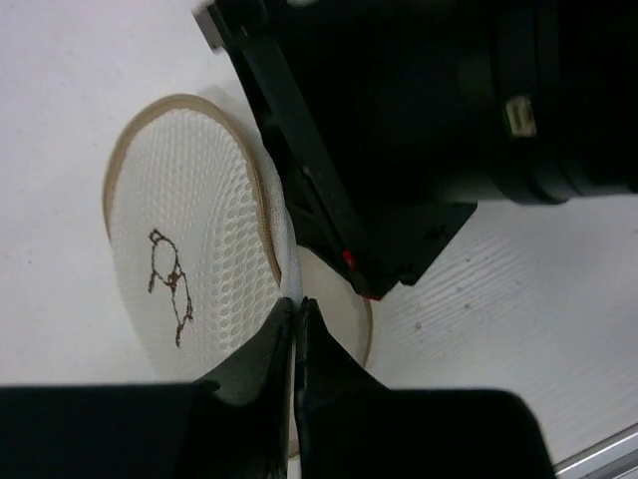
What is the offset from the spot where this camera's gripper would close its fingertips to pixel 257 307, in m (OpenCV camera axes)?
(-0.026, 0.008, 0.046)

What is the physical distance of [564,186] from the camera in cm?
7.2

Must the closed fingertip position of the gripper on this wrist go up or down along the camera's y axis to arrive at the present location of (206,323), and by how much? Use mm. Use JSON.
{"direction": "down", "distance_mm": 20}

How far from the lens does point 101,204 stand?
264mm

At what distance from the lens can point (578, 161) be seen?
0.066m

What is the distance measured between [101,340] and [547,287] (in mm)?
297

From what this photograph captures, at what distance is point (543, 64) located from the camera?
64 mm

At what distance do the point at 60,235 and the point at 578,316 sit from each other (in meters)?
0.345

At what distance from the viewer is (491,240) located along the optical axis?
0.779 feet

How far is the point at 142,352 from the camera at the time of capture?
0.265 meters

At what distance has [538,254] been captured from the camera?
235mm

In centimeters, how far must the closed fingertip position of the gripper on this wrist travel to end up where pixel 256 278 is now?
5.3

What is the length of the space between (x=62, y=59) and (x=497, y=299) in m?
0.331

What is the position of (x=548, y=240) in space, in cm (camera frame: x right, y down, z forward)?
(13.5, -0.1, 23.4)

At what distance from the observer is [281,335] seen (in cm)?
10.6

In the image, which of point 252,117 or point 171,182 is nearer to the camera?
point 171,182

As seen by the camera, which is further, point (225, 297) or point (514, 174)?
point (225, 297)

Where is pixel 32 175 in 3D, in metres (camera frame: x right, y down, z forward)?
(-0.206, -0.047, 0.270)

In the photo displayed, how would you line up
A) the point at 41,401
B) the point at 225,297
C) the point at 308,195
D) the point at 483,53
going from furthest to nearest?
the point at 225,297 → the point at 308,195 → the point at 483,53 → the point at 41,401

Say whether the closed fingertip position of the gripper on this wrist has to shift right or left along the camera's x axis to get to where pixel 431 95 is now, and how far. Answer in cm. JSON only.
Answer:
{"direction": "right", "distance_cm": 3.0}

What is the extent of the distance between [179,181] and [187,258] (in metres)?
0.045

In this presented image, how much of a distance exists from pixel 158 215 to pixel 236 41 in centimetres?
17.1

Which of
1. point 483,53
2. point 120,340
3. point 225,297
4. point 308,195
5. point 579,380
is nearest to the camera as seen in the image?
point 483,53

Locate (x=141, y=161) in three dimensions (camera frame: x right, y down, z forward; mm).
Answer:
(-113, -50, 238)

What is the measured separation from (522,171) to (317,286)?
183 mm

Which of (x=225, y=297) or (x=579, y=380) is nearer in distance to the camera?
(x=225, y=297)

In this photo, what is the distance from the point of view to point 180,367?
0.757 ft
